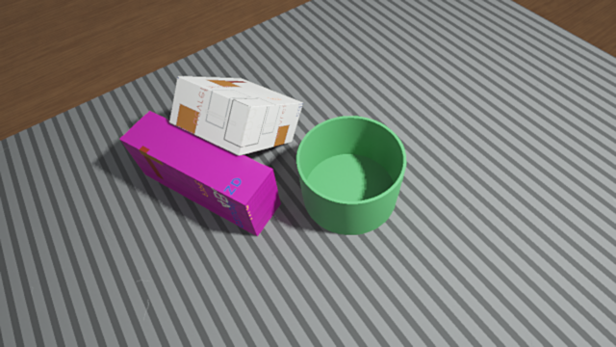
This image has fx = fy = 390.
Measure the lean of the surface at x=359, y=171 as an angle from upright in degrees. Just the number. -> 90
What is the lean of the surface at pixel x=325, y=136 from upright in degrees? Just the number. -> 1
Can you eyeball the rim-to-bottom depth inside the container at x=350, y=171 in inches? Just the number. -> 1.9
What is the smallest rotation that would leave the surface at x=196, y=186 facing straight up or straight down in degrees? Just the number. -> 90
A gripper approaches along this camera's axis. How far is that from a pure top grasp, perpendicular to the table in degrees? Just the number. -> 34
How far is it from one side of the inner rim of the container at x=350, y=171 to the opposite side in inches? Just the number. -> 3.2
